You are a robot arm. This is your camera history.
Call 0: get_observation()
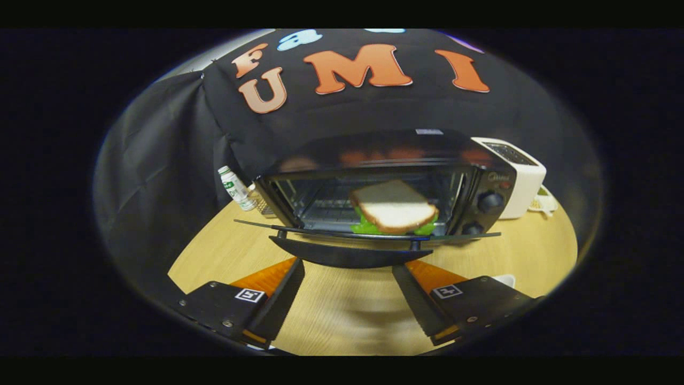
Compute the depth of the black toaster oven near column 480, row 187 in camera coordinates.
That's 0.155 meters.
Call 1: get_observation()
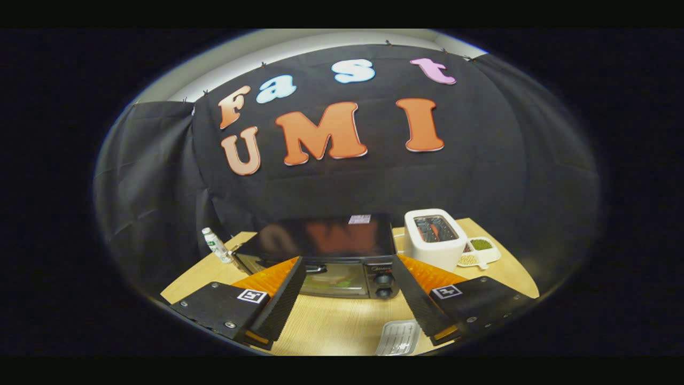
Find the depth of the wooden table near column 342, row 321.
About 0.289 meters from the camera.
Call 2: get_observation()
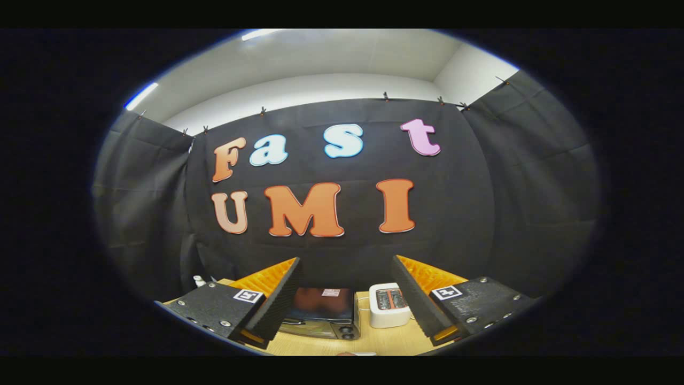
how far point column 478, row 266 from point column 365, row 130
Close to 1.016 meters.
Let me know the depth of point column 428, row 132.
I'd say 0.747 meters.
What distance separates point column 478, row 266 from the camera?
0.686 meters or so.
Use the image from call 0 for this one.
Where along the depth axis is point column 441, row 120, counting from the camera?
It's about 0.507 meters away.
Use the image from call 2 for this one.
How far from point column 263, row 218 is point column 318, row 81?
About 1.226 meters apart.
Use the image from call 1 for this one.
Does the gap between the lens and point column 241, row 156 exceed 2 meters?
No.
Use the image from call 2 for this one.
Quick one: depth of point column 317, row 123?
The camera is 0.779 meters from point column 317, row 123.
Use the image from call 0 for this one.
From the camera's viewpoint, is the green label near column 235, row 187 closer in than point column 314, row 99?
Yes.
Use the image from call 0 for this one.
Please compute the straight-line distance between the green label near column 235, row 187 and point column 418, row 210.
Looks like 0.509 meters.
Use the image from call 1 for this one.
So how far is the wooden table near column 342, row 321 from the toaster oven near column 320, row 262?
Close to 0.186 meters.
